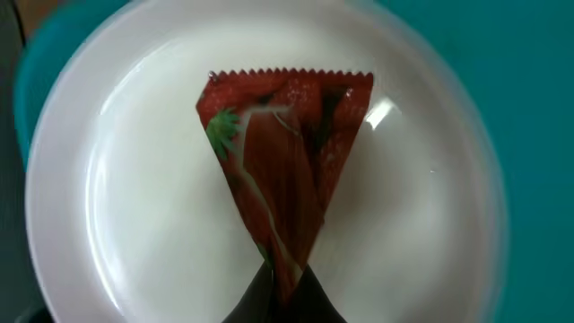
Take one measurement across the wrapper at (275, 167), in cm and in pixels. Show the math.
Real size ≈ 5.3 cm
Edge pixels: (210, 142), (332, 190)
Size in the image = √((332 - 210)² + (190 - 142)²) = 131 px
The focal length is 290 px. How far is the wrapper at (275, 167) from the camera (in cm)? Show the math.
Distance from the camera = focal length × real size / size in the image = 290 × 5.3 / 131 = 11.7 cm
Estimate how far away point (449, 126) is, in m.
0.12
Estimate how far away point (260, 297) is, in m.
0.06
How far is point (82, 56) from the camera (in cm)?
12.1
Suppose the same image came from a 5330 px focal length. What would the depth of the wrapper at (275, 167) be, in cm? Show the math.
Distance from the camera = focal length × real size / size in the image = 5330 × 5.3 / 131 = 215.6 cm
